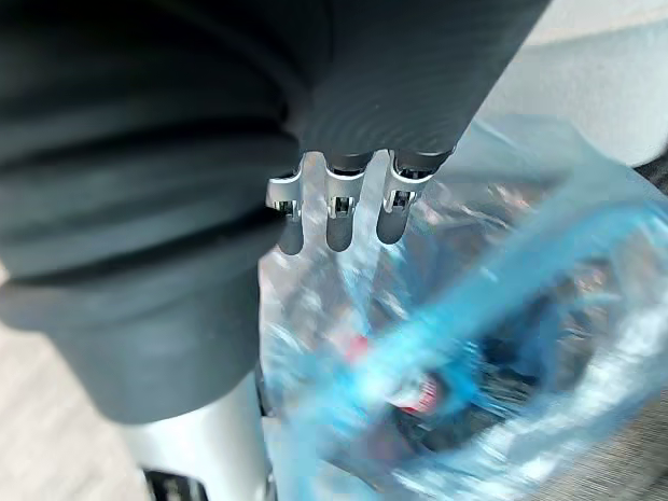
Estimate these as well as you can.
Measured from the camera, the point at 205,434 is 6.4 cm away.
The image puts the point at 222,181 at a depth of 4.9 cm.
The estimated depth of the point at 361,116 from the camera is 6.8 cm.
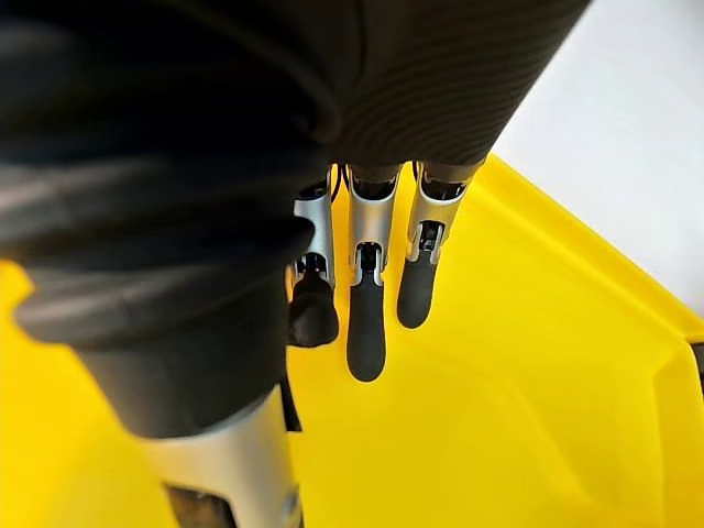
Measured from the camera, the point at 455,18 is 4.4 cm away.
The image puts the point at 397,120 at a depth of 6.4 cm.
The estimated depth of the point at 625,272 from the camera is 19.6 cm.
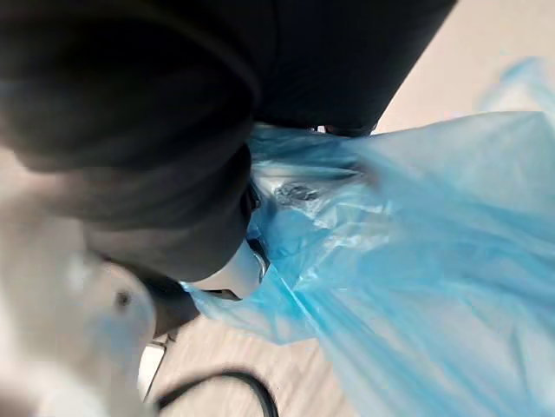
Measured from the camera, the point at 351,156 is 11.2 cm away.
The image puts the point at 261,68 at a depth of 4.9 cm.
The estimated depth of the point at 103,235 from the camera is 6.4 cm.
